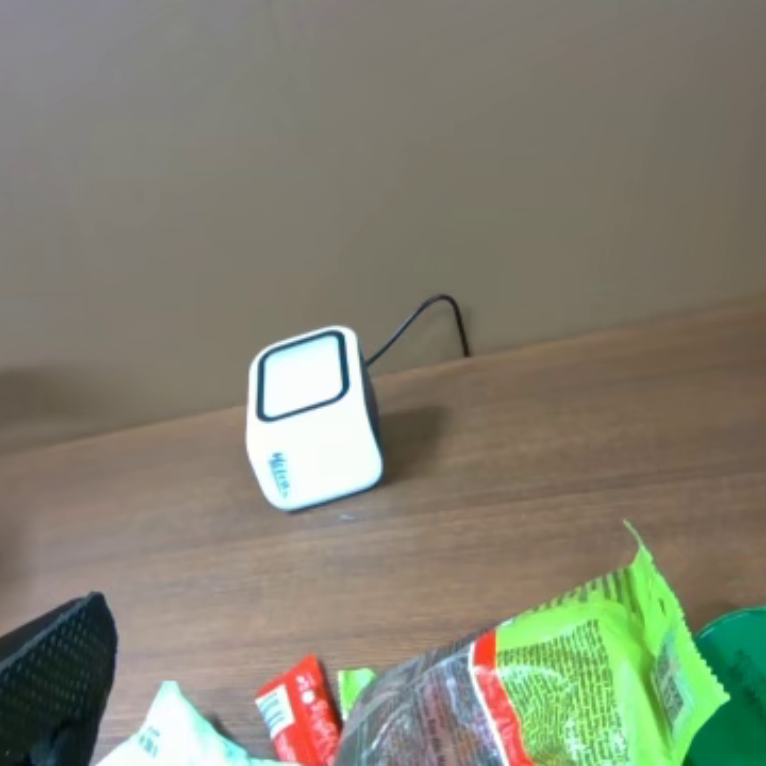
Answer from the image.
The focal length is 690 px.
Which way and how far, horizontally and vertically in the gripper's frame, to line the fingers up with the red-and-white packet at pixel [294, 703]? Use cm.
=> left: 7.4, down: 20.7
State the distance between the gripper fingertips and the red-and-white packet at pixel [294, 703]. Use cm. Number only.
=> 27.4
